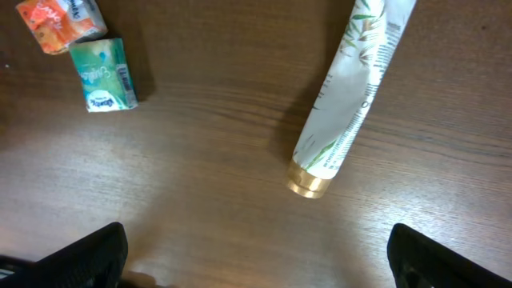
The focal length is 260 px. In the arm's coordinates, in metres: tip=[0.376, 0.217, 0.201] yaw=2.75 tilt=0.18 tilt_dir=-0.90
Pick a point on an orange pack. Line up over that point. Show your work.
Orange pack: pixel (65, 22)
Going straight down, the gripper lands at: (284, 113)
Offset right in the picture ≈ -0.228 m
Offset up in the picture ≈ 0.092 m
Picture right, in the arm's axes = (cos(yaw), sin(yaw)) = (cos(2.75), sin(2.75)) = (-0.924, 0.382)
Picture up, in the arm's axes = (-sin(yaw), cos(yaw)) = (-0.382, -0.924)
Move = offset right * picture right + offset up * picture up = -0.228 * (-0.924, 0.382) + 0.092 * (-0.382, -0.924) = (0.176, -0.172) m
Goal = tip + move = (0.376, 0.217) + (0.176, -0.172) = (0.552, 0.045) m
Length of the move = sqrt(0.176^2 + (-0.172)^2) = 0.246 m
Already lined up (within 0.02 m)? 0.246 >= 0.02, so no
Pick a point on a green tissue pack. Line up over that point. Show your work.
Green tissue pack: pixel (98, 57)
Going straight down, the gripper lands at: (284, 113)
Offset right in the picture ≈ -0.192 m
Offset up in the picture ≈ 0.058 m
Picture right, in the arm's axes = (cos(yaw), sin(yaw)) = (cos(2.75), sin(2.75)) = (-0.924, 0.382)
Picture up, in the arm's axes = (-sin(yaw), cos(yaw)) = (-0.382, -0.924)
Move = offset right * picture right + offset up * picture up = -0.192 * (-0.924, 0.382) + 0.058 * (-0.382, -0.924) = (0.155, -0.127) m
Goal = tip + move = (0.376, 0.217) + (0.155, -0.127) = (0.531, 0.090) m
Length of the move = sqrt(0.155^2 + (-0.127)^2) = 0.200 m
Already lined up (within 0.02 m)? 0.200 >= 0.02, so no
